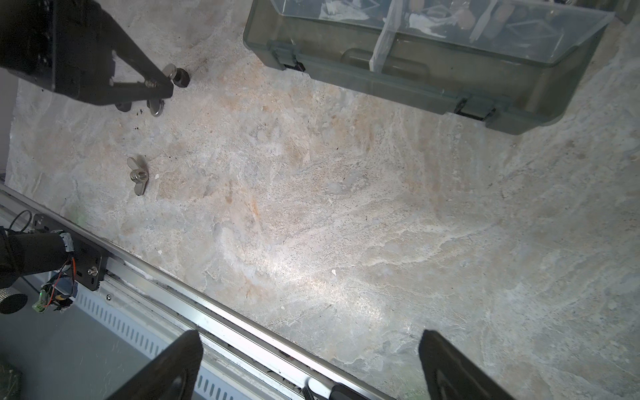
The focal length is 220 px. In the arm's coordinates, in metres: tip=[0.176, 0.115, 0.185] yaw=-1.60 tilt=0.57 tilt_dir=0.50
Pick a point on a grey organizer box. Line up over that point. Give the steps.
Grey organizer box: at (438, 75)
Spot straight below the gripper: (353, 264)
Error right in the image ≈ 0.089 m
Error up in the image ≈ 0.188 m
Image right, in the arm's axes = (cos(yaw), sin(yaw)) = (cos(-1.60), sin(-1.60)) = (-0.029, -1.000)
Image up, in the arm's axes = (-sin(yaw), cos(yaw)) = (1.000, -0.029)
Move = error right × image right + error up × image up = 0.089 × (-0.029, -1.000) + 0.188 × (1.000, -0.029) = (0.185, -0.094) m
Target = tip + move = (0.176, 0.115) + (0.185, -0.094) = (0.361, 0.021) m
Length of the move = √(0.185² + (-0.094)²) = 0.208 m
Lined up already (within 0.02 m)? 0.208 ≥ 0.02, so no
